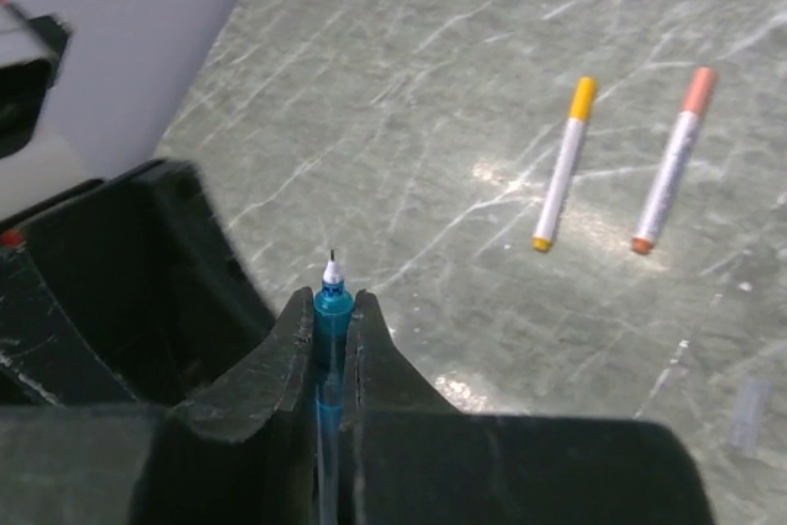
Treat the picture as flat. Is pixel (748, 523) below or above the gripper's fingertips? below
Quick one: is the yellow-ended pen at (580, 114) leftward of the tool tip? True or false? false
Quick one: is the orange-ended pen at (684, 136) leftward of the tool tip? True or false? false
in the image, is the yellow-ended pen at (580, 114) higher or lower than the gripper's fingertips higher
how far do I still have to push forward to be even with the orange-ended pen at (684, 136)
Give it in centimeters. 19.7 centimeters
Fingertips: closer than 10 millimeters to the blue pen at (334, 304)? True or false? false
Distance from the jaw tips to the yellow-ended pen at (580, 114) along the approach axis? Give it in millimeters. 235 millimeters
